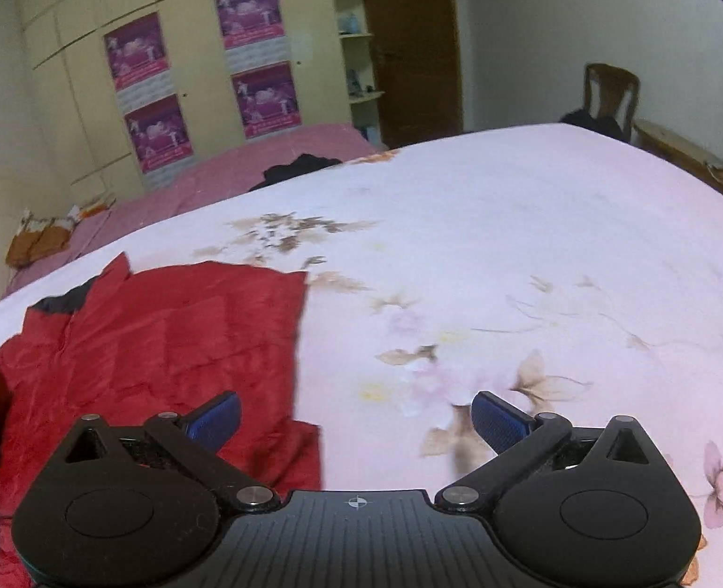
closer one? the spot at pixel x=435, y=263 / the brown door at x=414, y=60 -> The spot at pixel x=435, y=263.
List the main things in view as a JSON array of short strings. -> ["red garment", "white floral sheet", "black gripper", "purple posters", "pale cabinets", "brown door", "wooden chair", "shelves", "pink covered surface", "dark cloth"]
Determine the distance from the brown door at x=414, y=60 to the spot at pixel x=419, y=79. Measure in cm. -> 18.0 centimetres.
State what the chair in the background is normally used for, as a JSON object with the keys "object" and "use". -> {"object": "chair", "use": "sitting on"}
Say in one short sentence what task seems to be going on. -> A gripper seems to be being used to fold or arrange a red garment.
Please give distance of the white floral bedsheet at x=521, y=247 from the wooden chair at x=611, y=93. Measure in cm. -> 198.8 centimetres.
